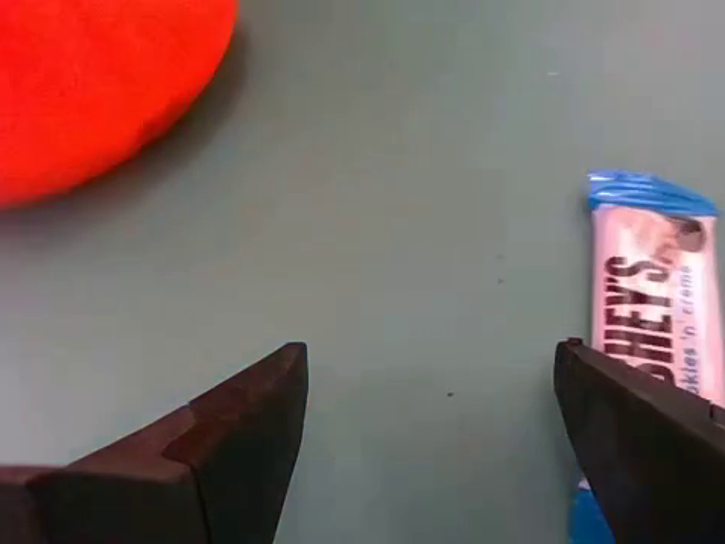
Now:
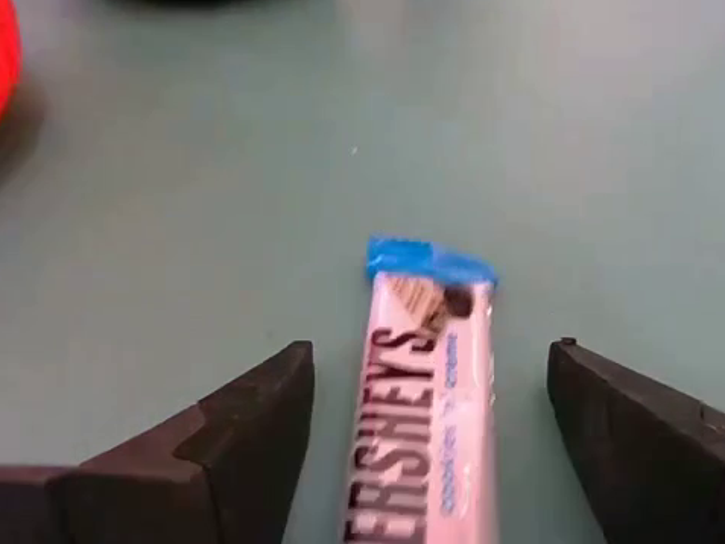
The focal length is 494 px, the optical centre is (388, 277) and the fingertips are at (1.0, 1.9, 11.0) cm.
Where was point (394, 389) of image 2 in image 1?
[634, 313]
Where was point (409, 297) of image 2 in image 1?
[639, 229]
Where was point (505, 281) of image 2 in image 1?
out of view
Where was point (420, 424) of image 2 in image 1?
[662, 345]
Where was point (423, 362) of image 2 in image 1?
[659, 290]
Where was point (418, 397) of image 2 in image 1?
[658, 321]
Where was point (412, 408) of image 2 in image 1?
[653, 330]
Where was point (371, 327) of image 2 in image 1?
[602, 255]
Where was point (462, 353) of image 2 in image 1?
[694, 287]
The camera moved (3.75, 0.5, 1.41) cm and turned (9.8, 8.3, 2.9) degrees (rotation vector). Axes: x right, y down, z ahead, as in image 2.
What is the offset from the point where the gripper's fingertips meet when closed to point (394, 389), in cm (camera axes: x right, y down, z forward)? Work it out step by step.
In image 1: (634, 313)
Lens distortion: small
Without the rotation = (634, 313) rotated by (-9.8, -8.3, -2.9) degrees = (558, 385)
Shift in x = 558 − 394 = 164 px
Pixels from centre = 558 − 388 = 170 px
Depth = (focal length × move right − pixels from centre × move ahead) ÷ shift = (494 × 3.75 − 170 × 1.41) ÷ 164 = (1852.5 − 239.7) ÷ 164 = 1612.8 ÷ 164 = 9.8 cm
Right of the camera = (x − centre x) × depth ÷ focal length = (394 − 388) × 9.8 ÷ 494 = 0.1 cm
Down from the camera = (y − centre y) × depth ÷ focal length = (389 − 277) × 9.8 ÷ 494 = 2.2 cm
Offset = (right, down, depth) − fingertips = (0.1, 2.2, 9.8) − (1.0, 1.9, 11.0) = (-0.9, 0.3, -1.2) cm
Between the fingers? yes
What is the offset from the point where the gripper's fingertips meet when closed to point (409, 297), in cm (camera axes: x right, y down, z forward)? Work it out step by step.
In image 1: (639, 229)
Lens distortion: small
Without the rotation = (639, 229) rotated by (-9.8, -8.3, -2.9) degrees = (553, 304)
Shift in x = 553 − 409 = 144 px
Pixels from centre = 553 − 388 = 165 px
Depth = (focal length × move right − pixels from centre × move ahead) ÷ shift = (494 × 3.75 − 165 × 1.41) ÷ 144 = (1852.5 − 232.65) ÷ 144 = 1619.85 ÷ 144 = 11.2 cm
Right of the camera = (x − centre x) × depth ÷ focal length = (409 − 388) × 11.2 ÷ 494 = 0.5 cm
Down from the camera = (y − centre y) × depth ÷ focal length = (297 − 277) × 11.2 ÷ 494 = 0.5 cm
Offset = (right, down, depth) − fingertips = (0.5, 0.5, 11.2) − (1.0, 1.9, 11.0) = (-0.5, -1.4, 0.2) cm
Between the fingers? maybe
